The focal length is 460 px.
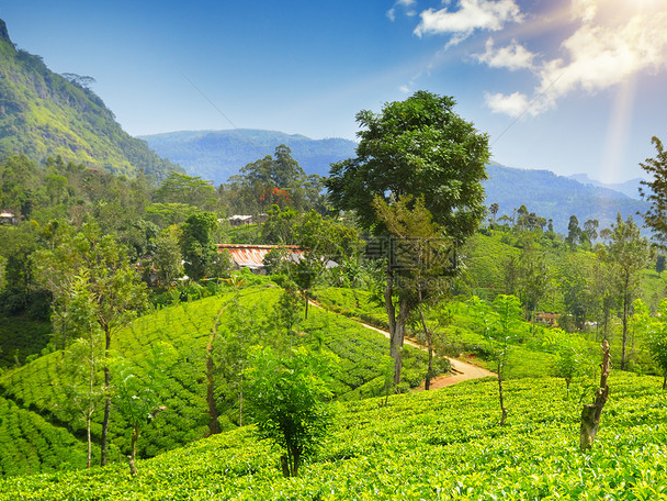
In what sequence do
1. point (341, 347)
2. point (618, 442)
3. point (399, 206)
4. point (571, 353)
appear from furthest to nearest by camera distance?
1. point (341, 347)
2. point (399, 206)
3. point (571, 353)
4. point (618, 442)

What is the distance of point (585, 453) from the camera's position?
313 inches

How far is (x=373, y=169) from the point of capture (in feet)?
81.9

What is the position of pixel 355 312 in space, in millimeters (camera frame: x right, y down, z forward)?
(2708, 7072, 51554)

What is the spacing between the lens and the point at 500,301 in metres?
14.1

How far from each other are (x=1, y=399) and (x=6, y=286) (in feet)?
120

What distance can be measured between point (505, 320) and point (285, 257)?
131ft

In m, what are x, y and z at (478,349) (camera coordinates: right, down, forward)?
(13.17, 8.95, 39.79)

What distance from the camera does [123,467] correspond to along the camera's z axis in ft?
57.7

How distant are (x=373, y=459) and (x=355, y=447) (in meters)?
2.34

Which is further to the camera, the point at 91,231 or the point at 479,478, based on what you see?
the point at 91,231

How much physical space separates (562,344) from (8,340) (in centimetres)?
6283

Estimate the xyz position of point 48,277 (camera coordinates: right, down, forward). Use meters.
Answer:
(-29.73, 2.91, 50.83)

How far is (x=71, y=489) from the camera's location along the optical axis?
47.4 feet

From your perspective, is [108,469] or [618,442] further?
[108,469]

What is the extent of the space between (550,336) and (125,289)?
1802cm

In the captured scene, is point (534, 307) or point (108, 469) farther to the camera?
point (534, 307)

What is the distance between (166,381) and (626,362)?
1265 inches

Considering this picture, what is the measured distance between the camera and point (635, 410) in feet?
44.5

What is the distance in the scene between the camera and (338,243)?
4332 cm

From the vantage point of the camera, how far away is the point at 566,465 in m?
6.83

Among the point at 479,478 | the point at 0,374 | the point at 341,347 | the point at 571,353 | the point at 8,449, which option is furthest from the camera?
the point at 0,374

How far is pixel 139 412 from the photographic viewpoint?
591 inches
